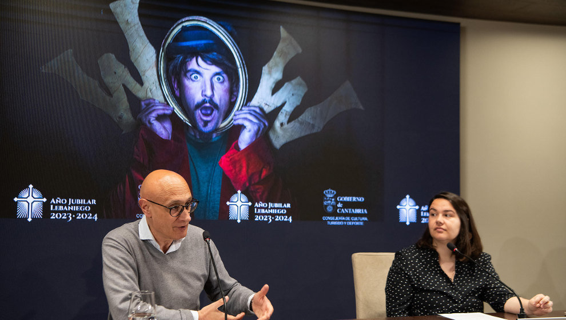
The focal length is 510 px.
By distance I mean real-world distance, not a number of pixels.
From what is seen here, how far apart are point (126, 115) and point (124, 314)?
5.93 feet

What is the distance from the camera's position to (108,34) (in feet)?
11.2

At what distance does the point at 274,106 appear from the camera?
149 inches

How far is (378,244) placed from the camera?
3.96 metres

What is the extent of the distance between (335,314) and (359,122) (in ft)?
4.87

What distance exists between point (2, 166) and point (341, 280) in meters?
2.48

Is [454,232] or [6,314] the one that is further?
[6,314]

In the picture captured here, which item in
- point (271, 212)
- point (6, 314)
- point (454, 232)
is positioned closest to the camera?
point (454, 232)

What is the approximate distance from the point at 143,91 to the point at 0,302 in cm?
160

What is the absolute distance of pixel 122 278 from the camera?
2031mm

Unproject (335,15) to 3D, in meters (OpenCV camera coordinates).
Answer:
(0.41, -1.14, 3.99)

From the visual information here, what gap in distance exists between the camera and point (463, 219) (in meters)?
2.65

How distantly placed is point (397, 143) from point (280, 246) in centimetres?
124

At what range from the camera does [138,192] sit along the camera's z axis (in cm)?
345

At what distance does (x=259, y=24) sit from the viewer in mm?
3779

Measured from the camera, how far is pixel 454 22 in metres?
4.26

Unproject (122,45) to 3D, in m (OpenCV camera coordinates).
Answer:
(-1.09, -0.78, 3.45)

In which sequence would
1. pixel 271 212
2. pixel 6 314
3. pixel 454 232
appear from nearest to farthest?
pixel 454 232 → pixel 6 314 → pixel 271 212

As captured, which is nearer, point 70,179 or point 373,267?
point 373,267

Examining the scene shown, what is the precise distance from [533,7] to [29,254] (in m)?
4.22

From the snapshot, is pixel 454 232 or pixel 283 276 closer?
pixel 454 232

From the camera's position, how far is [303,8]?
392cm

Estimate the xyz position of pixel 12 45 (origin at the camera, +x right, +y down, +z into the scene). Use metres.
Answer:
(-1.72, -0.73, 3.22)
